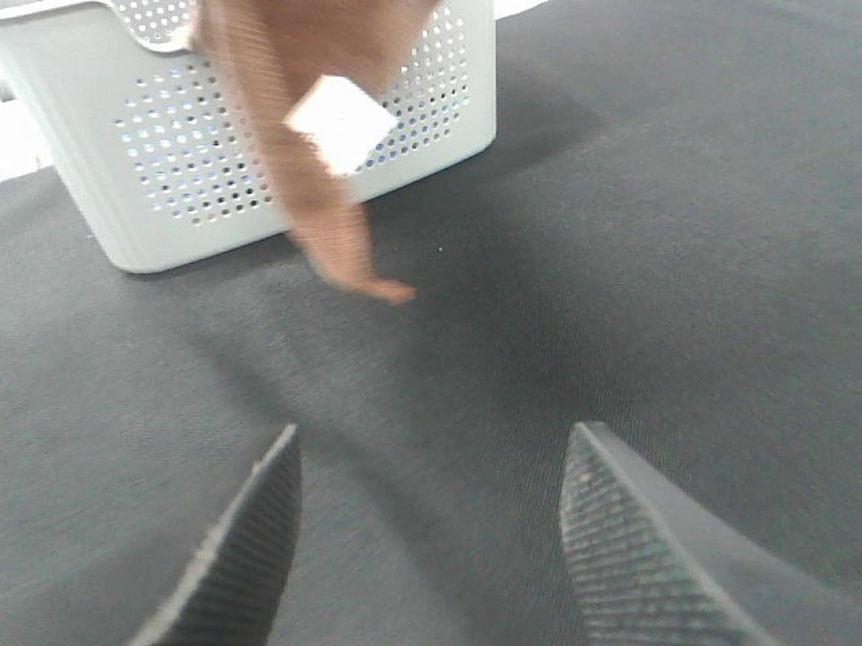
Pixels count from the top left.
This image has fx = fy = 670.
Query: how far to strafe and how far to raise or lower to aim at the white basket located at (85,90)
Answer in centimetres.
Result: left by 15.9 / up by 5.0
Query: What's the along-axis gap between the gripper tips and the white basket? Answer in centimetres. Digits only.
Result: 23.9
